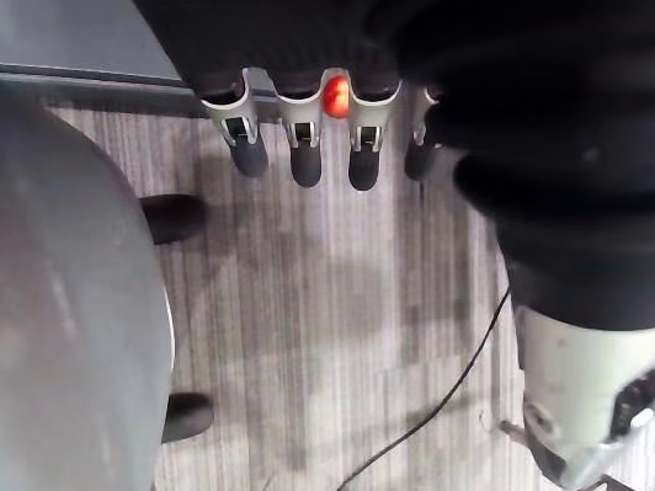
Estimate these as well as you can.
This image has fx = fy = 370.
Q1. What distance separates the point at (x=608, y=483) from the camera?
A1. 0.674 m

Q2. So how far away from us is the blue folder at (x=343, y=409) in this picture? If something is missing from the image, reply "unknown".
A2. unknown

Q3. How far does the camera sit from the floor at (x=312, y=334)? If something is missing from the image, reply "unknown".
A3. 0.626 m

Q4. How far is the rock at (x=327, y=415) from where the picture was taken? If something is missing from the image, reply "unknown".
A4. unknown

Q5. From this vantage point, how far off is the point at (x=312, y=268)?
A5. 0.626 m

